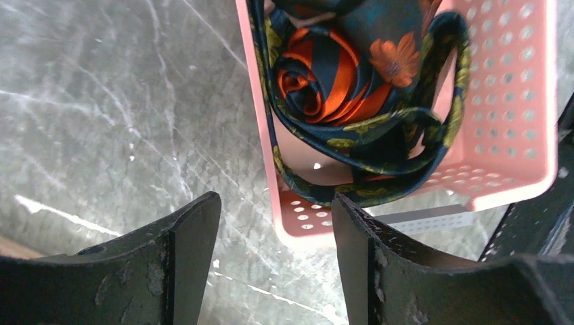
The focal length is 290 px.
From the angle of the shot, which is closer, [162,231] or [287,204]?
[162,231]

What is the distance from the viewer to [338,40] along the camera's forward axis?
0.197m

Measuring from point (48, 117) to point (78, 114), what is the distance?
23 millimetres

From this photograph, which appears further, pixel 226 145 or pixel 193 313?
pixel 226 145

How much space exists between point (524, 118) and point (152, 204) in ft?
1.019

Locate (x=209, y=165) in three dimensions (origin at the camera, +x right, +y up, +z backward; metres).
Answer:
(-0.068, -0.001, -0.260)

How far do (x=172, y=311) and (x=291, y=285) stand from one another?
0.713 ft

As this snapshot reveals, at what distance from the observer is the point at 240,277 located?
27.9 centimetres

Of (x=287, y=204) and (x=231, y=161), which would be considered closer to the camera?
(x=287, y=204)

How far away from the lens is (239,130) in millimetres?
258

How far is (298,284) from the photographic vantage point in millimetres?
289

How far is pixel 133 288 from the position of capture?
6.6 centimetres

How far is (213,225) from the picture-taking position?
0.134 m

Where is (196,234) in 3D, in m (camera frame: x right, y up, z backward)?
(-0.034, -0.027, -0.110)

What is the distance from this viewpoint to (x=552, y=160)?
20.9cm

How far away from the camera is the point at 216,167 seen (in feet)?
0.855

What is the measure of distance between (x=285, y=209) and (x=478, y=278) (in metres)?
0.185
